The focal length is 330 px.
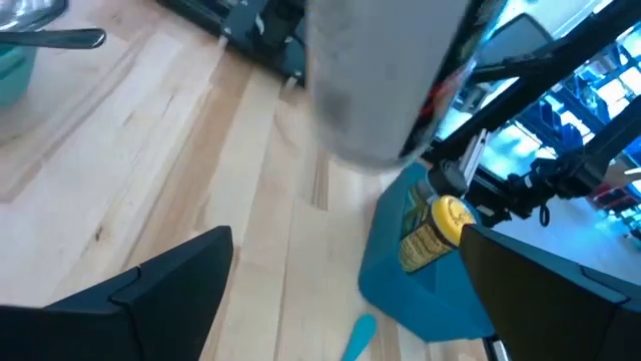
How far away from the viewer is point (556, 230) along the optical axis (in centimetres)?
306.8

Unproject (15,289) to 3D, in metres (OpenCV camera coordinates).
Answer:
(-0.177, 0.061, 0.185)

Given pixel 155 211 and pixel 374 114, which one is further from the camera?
pixel 155 211

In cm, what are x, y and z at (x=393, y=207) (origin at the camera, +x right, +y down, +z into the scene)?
(8.1, 2.7, 37.1)

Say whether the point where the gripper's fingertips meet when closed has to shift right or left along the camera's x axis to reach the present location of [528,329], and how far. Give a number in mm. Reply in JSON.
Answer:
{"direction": "right", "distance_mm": 40}

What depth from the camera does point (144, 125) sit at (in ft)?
0.976

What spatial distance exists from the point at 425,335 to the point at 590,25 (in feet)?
1.470

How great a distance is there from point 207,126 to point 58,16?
14.6 centimetres

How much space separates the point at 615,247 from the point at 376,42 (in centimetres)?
516.0

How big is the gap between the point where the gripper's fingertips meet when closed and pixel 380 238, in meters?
0.247

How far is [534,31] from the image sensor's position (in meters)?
2.203

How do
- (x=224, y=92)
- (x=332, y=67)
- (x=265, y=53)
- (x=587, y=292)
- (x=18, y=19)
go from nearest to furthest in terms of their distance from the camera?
(x=587, y=292) → (x=332, y=67) → (x=18, y=19) → (x=224, y=92) → (x=265, y=53)

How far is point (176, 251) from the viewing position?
0.271 feet

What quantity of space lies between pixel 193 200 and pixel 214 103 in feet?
0.442

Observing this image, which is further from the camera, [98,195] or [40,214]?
[98,195]

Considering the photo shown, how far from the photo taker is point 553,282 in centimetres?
7.0

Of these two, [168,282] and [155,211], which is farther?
[155,211]

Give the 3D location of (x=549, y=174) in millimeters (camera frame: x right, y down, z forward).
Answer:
(443, -17, 628)

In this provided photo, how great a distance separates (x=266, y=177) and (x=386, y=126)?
25.6 cm

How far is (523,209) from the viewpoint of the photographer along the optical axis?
682 millimetres

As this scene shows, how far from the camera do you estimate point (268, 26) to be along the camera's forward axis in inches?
17.24

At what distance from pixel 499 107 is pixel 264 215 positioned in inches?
16.32

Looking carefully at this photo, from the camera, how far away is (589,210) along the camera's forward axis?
4.099 m

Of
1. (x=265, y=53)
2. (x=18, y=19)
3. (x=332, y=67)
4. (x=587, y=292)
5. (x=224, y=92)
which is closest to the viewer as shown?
(x=587, y=292)

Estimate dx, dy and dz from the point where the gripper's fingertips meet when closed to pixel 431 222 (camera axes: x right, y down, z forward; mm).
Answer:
(88, 16, 185)

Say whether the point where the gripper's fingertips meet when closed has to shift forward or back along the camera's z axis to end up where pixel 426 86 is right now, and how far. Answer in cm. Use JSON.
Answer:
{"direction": "back", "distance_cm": 1.8}

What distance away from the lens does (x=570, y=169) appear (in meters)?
0.590
